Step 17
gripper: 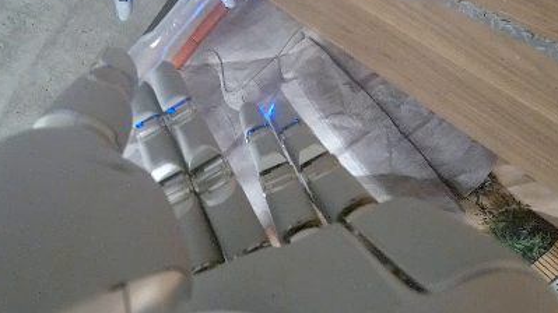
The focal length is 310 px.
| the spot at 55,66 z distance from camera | 707 millimetres |
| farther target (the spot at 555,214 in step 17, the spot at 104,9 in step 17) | the spot at 104,9 in step 17 |
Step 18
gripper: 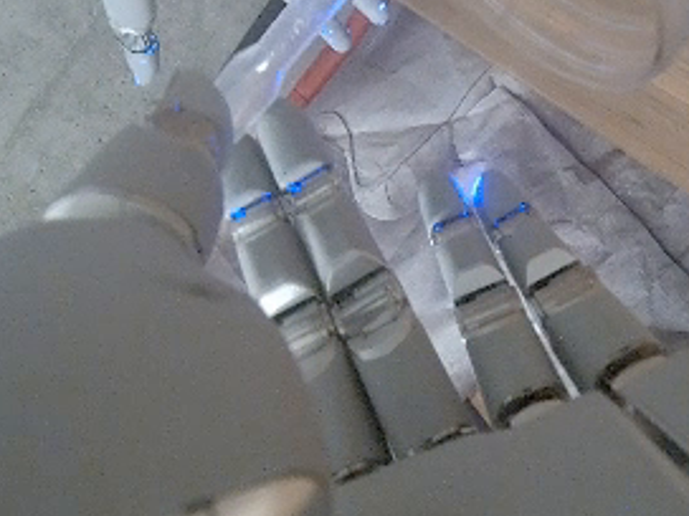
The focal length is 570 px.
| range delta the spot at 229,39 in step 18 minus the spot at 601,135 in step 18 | 333 millimetres |
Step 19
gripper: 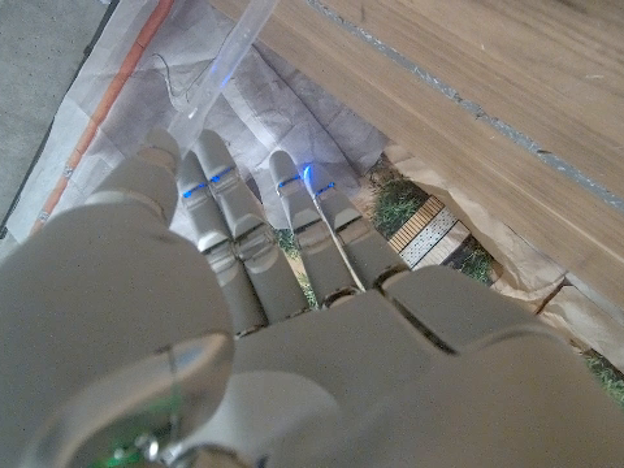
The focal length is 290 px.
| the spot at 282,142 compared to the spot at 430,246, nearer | the spot at 430,246 |
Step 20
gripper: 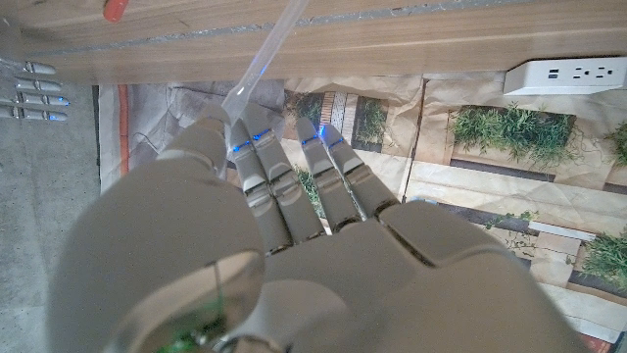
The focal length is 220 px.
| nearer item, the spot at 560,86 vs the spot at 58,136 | the spot at 560,86 |
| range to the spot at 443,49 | 377 millimetres |
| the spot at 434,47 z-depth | 371 millimetres |
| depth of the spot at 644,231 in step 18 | 535 millimetres |
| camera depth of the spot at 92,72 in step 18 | 808 millimetres |
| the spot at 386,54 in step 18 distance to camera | 754 millimetres |
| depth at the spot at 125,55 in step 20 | 484 millimetres |
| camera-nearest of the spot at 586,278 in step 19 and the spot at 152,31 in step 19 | the spot at 586,278 in step 19 |
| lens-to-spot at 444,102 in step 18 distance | 688 millimetres |
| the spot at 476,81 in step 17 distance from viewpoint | 411 millimetres |
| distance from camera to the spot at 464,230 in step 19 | 526 millimetres |
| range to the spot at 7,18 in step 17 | 587 millimetres |
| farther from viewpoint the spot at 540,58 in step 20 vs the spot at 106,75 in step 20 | the spot at 106,75 in step 20 |
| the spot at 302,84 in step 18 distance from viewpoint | 811 millimetres |
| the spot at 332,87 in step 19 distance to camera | 537 millimetres |
